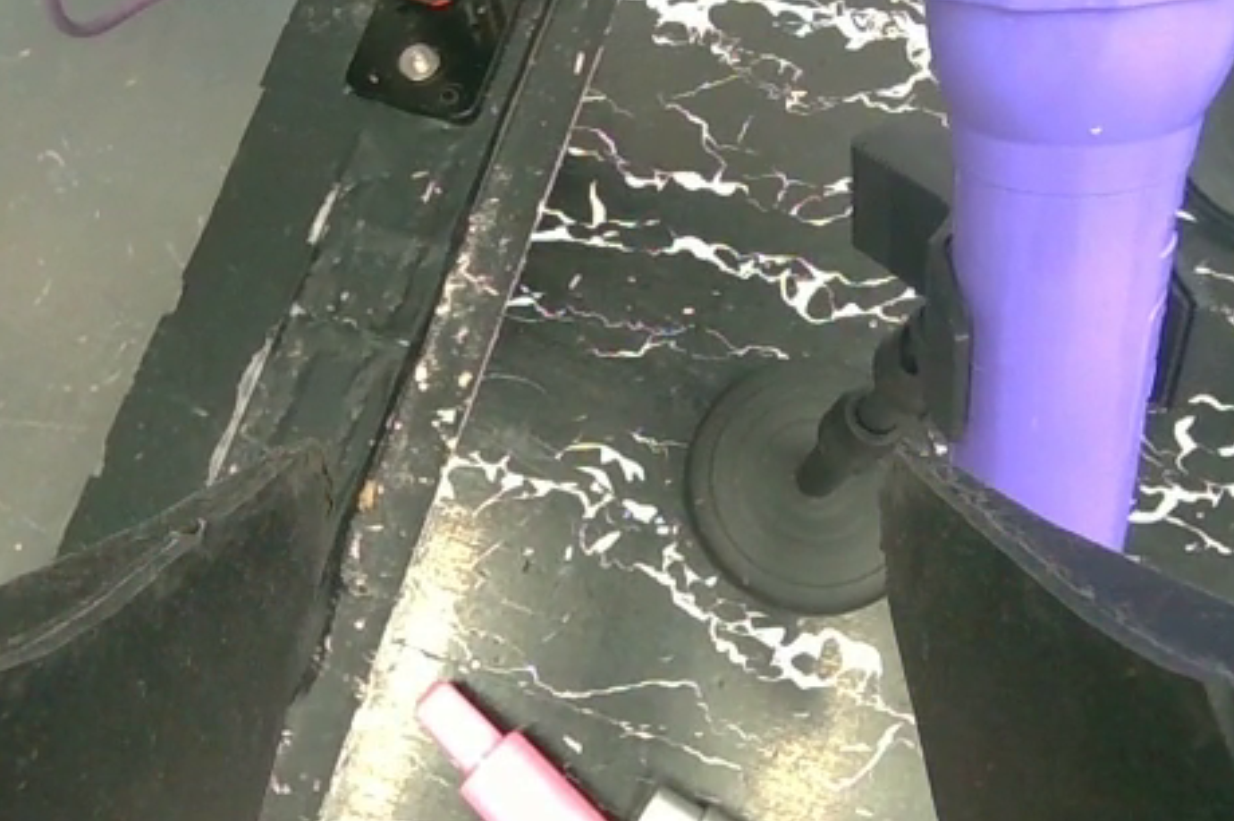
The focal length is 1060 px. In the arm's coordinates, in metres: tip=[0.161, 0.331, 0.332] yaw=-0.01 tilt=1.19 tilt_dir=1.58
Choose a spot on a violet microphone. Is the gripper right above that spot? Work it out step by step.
Violet microphone: at (1085, 130)
Going straight down, the gripper lands at: (629, 614)
Offset right in the picture ≈ 0.068 m
Offset up in the picture ≈ 0.044 m
Picture right, in the arm's axes = (cos(yaw), sin(yaw)) = (cos(-0.01), sin(-0.01)) = (1.000, -0.010)
Picture up, in the arm's axes = (-sin(yaw), cos(yaw)) = (0.010, 1.000)
Move = offset right · picture right + offset up · picture up = 0.068 · (1.000, -0.010) + 0.044 · (0.010, 1.000) = (0.068, 0.043) m
New position = tip + move = (0.161, 0.331) + (0.068, 0.043) = (0.229, 0.374) m
Length of the move = √(0.068² + 0.043²) = 0.080 m
Lined up (within 0.02 m)? 0.080 ≥ 0.02, so no
